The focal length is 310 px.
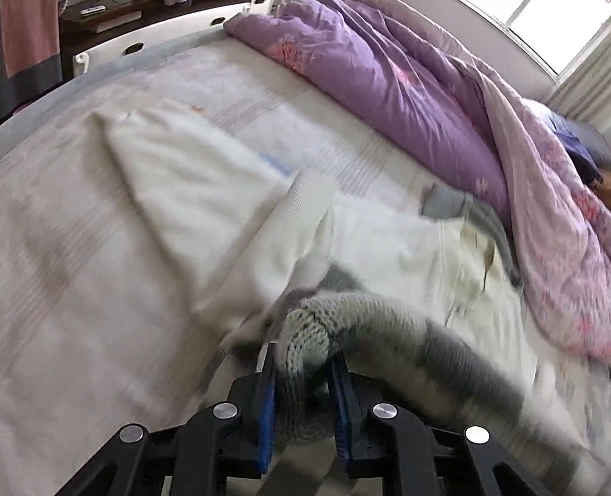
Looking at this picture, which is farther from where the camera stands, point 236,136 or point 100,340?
point 236,136

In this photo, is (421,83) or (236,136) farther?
(421,83)

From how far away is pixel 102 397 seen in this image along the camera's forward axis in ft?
0.673

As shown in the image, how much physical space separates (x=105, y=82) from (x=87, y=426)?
51.4 centimetres

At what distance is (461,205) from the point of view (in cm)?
51.4

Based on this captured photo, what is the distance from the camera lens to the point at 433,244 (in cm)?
41.8

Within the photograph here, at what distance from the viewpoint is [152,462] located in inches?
2.11

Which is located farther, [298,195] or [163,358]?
[298,195]

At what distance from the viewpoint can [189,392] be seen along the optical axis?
0.786ft

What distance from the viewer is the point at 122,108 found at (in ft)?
1.215

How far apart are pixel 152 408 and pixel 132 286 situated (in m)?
0.120

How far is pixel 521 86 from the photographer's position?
78.04 inches

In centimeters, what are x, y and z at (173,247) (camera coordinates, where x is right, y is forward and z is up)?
(-13.4, 29.0, 0.2)

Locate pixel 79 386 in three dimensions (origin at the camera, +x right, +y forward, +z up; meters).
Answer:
(-0.207, 0.201, -0.121)

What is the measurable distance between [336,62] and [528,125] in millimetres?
743

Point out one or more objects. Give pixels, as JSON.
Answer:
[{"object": "checkered sweater", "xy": [403, 322]}]

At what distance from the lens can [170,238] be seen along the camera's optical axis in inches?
11.51

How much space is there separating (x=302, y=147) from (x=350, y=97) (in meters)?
0.199
